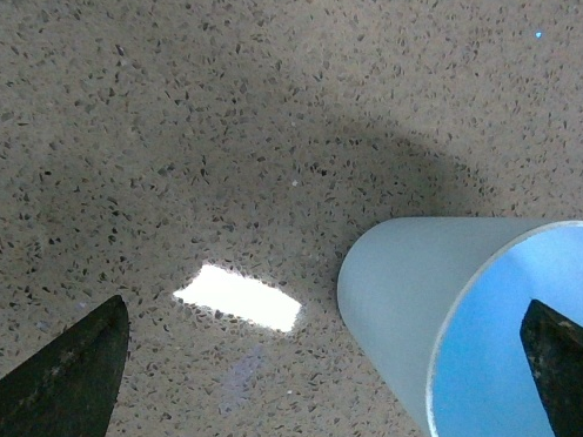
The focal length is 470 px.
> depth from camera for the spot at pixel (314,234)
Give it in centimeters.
Looks like 18.7 cm.
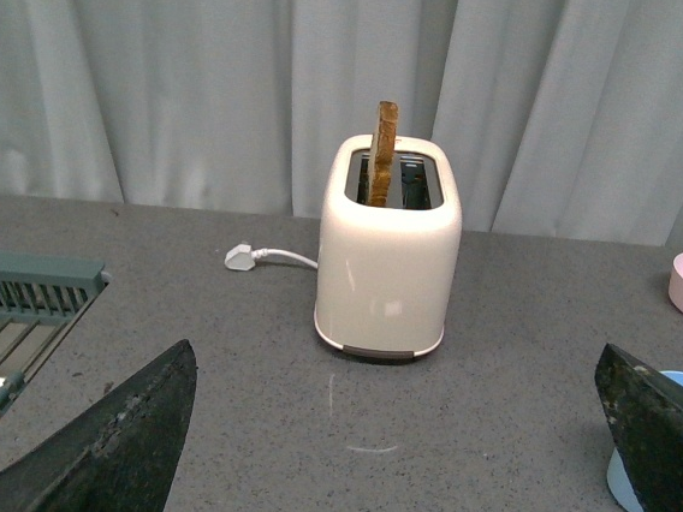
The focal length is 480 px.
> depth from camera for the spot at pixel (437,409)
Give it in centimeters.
Looks like 43.8 cm.
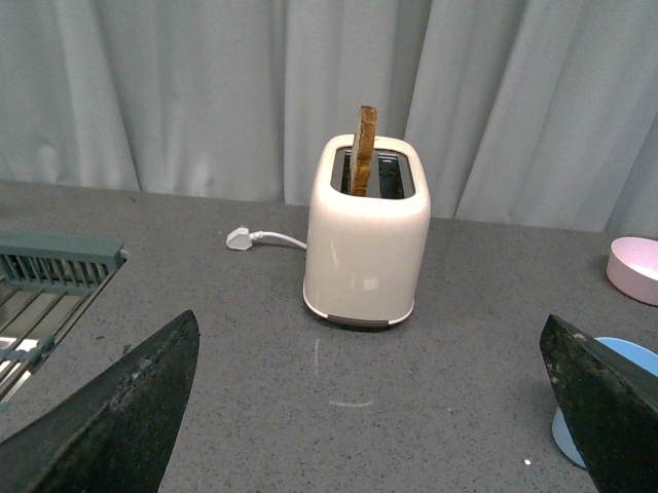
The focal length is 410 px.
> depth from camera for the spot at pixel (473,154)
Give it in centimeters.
Looks like 66.4 cm.
